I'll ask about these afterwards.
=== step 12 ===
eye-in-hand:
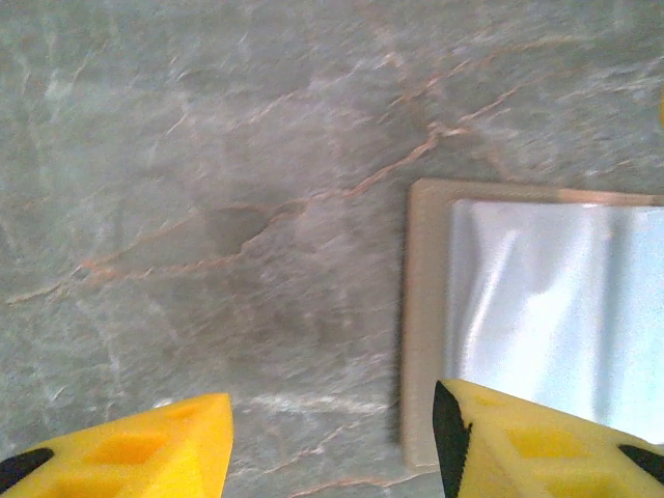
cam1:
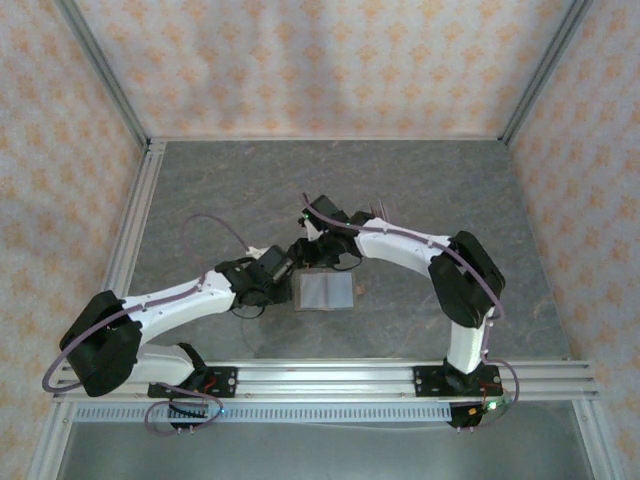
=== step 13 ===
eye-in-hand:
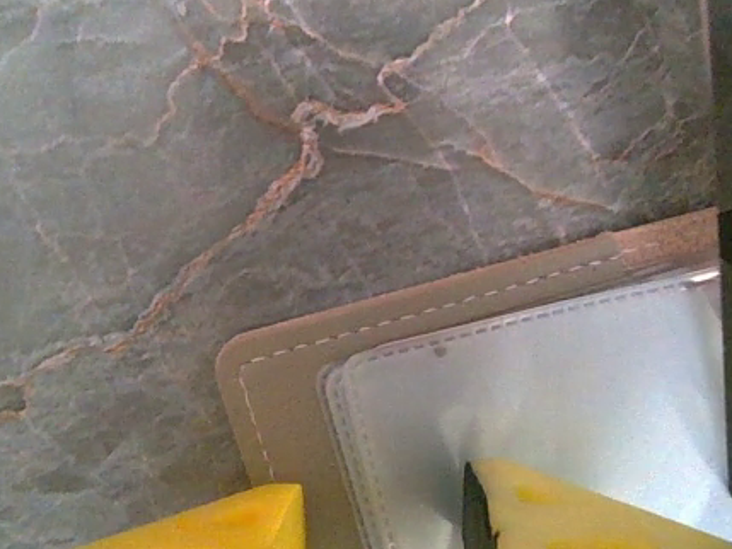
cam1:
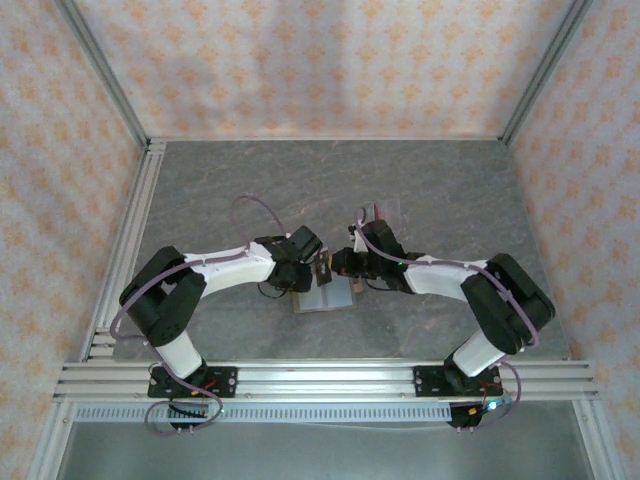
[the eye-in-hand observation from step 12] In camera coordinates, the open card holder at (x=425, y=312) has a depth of 15.1 cm.
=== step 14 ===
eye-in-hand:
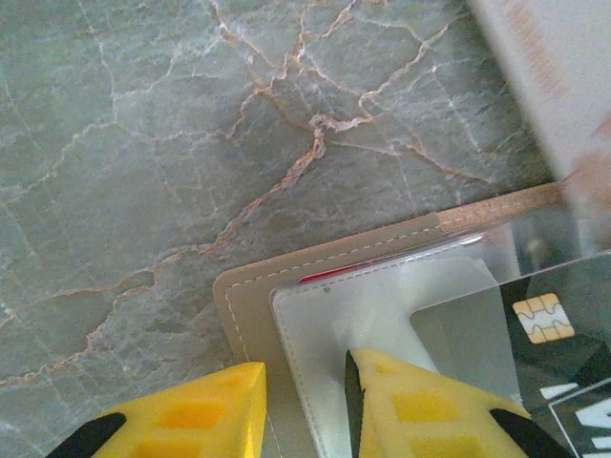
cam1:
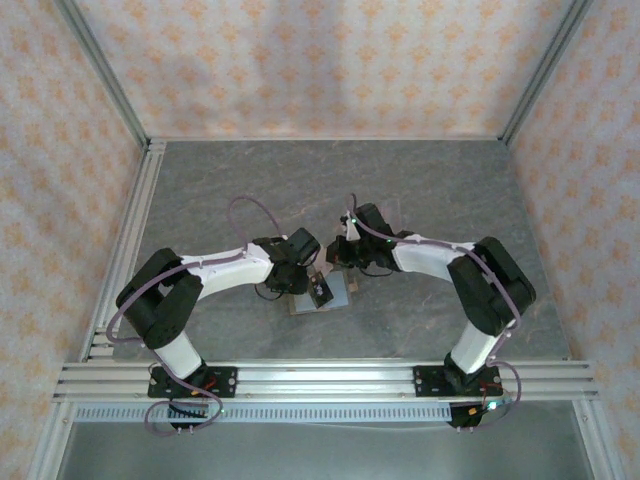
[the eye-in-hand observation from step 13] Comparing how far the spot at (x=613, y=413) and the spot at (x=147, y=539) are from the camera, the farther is the spot at (x=613, y=413).
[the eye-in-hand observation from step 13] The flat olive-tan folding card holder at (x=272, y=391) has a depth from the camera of 9.7 cm.
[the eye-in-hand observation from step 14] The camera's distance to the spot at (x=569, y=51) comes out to 8.7 cm.
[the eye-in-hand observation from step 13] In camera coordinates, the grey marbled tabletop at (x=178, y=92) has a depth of 8.5 cm.
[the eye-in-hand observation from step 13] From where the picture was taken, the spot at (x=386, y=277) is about 9.4 cm away.
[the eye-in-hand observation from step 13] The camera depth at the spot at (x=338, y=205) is 9.1 cm.
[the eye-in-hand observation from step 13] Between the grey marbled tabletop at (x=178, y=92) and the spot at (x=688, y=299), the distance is 7.6 cm.
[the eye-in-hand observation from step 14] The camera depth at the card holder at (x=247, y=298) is 9.6 cm.
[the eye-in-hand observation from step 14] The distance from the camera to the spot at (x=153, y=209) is 8.9 cm.
